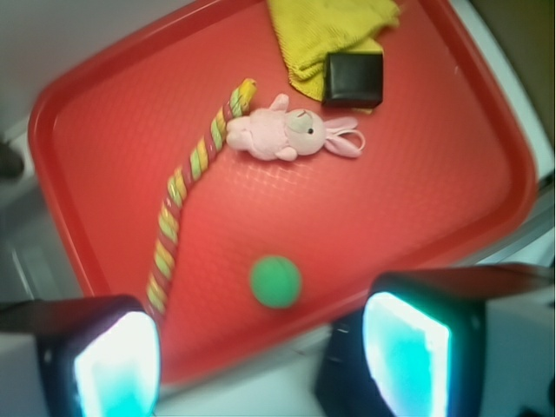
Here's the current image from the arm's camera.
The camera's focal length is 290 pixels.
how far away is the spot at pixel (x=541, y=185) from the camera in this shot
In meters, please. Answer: approximately 0.247 meters
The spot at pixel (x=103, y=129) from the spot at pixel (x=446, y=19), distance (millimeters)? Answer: approximately 337 millimeters
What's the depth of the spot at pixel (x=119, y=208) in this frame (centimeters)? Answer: approximately 26.3 centimeters
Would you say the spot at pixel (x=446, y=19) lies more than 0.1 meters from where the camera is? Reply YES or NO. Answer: YES
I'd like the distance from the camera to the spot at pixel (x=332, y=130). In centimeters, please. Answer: approximately 23.5 centimeters
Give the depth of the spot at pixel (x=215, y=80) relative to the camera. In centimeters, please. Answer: approximately 26.1 centimeters
